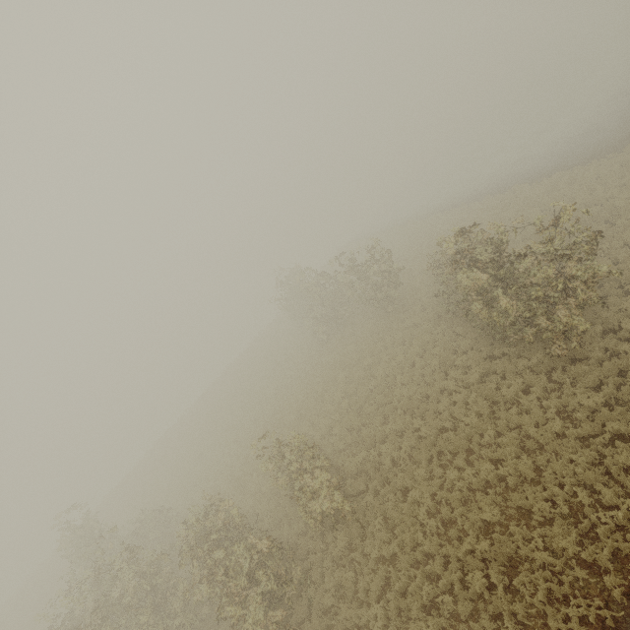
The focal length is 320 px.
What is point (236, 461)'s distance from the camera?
902 inches

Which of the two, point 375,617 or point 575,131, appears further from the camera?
point 575,131

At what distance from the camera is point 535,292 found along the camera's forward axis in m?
11.7

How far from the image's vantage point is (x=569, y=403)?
1066cm

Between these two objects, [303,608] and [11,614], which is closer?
[303,608]

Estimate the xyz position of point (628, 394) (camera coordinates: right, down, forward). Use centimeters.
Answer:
(1002, 253, 1006)

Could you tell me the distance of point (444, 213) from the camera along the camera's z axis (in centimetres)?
3109

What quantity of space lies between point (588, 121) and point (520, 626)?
34232 mm

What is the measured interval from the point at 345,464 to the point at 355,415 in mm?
2888

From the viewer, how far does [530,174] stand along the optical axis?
2564 centimetres

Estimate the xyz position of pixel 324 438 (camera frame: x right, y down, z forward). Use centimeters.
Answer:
(55, 730, 1861)

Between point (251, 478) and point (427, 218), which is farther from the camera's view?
point (427, 218)

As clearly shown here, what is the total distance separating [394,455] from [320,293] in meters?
14.4

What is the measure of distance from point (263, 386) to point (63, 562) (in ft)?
87.0

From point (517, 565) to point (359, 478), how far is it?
6.48 meters

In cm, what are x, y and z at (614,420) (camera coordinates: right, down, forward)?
(922, 325, 969)

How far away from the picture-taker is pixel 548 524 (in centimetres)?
905

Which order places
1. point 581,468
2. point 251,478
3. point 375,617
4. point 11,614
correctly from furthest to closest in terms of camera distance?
1. point 11,614
2. point 251,478
3. point 375,617
4. point 581,468

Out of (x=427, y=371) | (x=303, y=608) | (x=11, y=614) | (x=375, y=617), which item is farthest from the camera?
(x=11, y=614)

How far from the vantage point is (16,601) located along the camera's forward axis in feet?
104

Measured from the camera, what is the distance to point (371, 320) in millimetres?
24438
